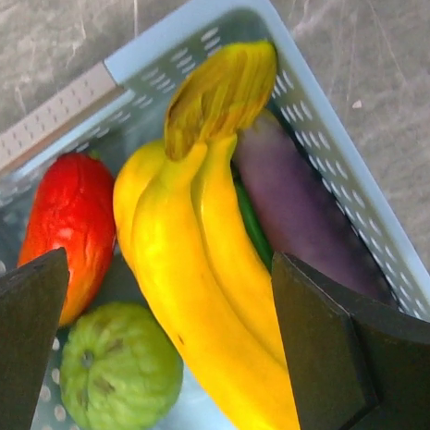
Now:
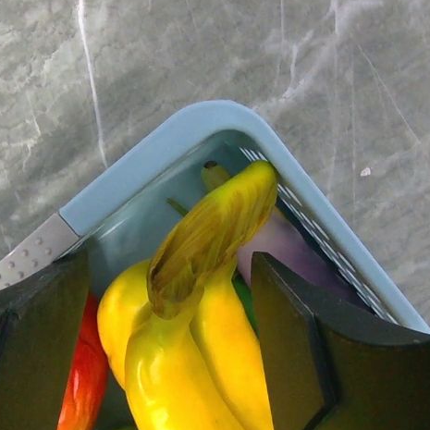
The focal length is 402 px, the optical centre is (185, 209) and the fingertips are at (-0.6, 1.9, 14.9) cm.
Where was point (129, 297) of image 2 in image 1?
[145, 164]
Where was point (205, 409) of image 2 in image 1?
[195, 262]
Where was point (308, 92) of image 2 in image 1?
[316, 28]
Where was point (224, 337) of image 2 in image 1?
[218, 215]
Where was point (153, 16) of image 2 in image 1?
out of view
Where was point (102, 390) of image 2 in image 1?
[108, 260]
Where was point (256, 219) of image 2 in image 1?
[255, 96]
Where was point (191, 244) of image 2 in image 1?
[204, 81]
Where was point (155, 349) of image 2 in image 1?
[162, 191]
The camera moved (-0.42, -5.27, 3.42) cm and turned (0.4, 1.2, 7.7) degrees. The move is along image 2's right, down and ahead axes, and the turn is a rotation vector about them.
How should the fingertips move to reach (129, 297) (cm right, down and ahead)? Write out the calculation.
Same point in image 1: (145, 164)
Lens distortion: small
Corrected for the turn = (145, 164) rotated by (-0.4, -1.2, -7.7) degrees = (131, 173)
Shift in y = 173 - 297 = -124 px
Pixels from centre = 173 - 209 = -36 px
Depth = (focal length * move down - pixels from centre * move ahead) / shift = (402 * (-5.27) - (-36) * 3.42) / (-124) = (-2118.54 - (-123.12)) / (-124) = -1995.42 / (-124) = 16.1 cm
Right of the camera = (x - centre x) * depth / focal length = (129 - 185) * 16.1 / 402 = -2.2 cm
Down from the camera = (y - centre y) * depth / focal length = (297 - 209) * 16.1 / 402 = 3.5 cm
From the fingertips = (right, down, depth) - fingertips = (-2.2, 3.5, 16.1) - (-0.6, 1.9, 14.9) = (-1.6, 1.6, 1.2) cm
Between the fingers? no
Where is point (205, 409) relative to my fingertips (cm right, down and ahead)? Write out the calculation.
Same point in image 1: (195, 262)
Lens distortion: small
Corrected for the turn = (195, 262) rotated by (-0.4, -1.2, -7.7) degrees = (194, 264)
Shift in y = 264 - 409 = -145 px
Pixels from centre = 264 - 209 = 55 px
Depth = (focal length * move down - pixels from centre * move ahead) / shift = (402 * (-5.27) - 55 * 3.42) / (-145) = (-2118.54 - 188.1) / (-145) = -2306.64 / (-145) = 15.9 cm
Right of the camera = (x - centre x) * depth / focal length = (205 - 185) * 15.9 / 402 = 0.8 cm
Down from the camera = (y - centre y) * depth / focal length = (409 - 209) * 15.9 / 402 = 7.9 cm
From the fingertips = (right, down, depth) - fingertips = (0.8, 7.9, 15.9) - (-0.6, 1.9, 14.9) = (1.4, 6.0, 1.0) cm
Between the fingers? no
